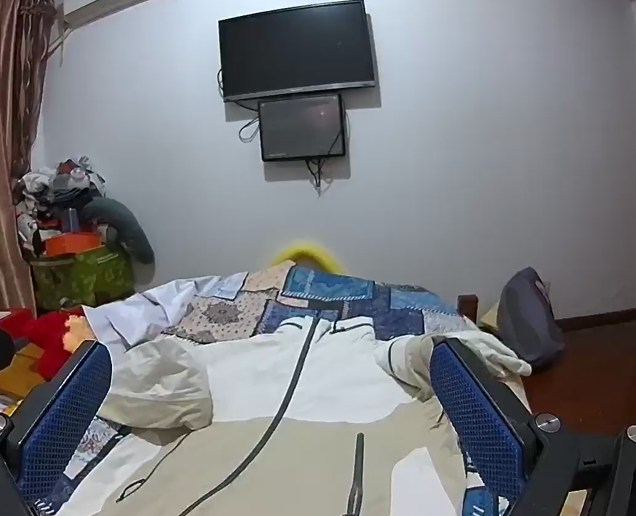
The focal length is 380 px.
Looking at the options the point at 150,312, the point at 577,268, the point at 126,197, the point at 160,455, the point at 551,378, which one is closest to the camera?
the point at 160,455

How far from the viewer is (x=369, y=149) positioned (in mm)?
1701

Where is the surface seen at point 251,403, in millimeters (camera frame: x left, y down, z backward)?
(110, 255, -620)

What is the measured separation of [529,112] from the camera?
60.60 inches

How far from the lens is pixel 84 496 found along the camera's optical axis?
0.39m

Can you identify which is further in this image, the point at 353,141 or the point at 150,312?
the point at 353,141

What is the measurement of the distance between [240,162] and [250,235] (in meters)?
0.37

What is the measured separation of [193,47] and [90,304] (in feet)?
4.72

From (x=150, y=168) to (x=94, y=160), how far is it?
417mm

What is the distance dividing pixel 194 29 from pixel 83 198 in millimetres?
1082

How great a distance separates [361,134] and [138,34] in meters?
1.40

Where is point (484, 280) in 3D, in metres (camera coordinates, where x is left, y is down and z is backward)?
(-0.835, 0.124, -1.767)

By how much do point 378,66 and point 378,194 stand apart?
0.61m

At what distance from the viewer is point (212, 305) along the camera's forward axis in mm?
1009

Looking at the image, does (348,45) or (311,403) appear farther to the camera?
(348,45)

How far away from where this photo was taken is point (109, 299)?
5.833 feet

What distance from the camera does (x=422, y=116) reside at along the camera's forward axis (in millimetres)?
1628

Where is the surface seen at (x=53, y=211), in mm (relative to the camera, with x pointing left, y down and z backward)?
(1433, -236, -1684)

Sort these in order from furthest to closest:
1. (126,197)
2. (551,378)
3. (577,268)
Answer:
(126,197)
(577,268)
(551,378)

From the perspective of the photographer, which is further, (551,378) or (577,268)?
(577,268)

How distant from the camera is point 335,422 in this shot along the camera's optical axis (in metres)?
0.54

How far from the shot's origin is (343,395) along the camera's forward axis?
0.60 meters

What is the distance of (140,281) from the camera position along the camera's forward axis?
2038 millimetres
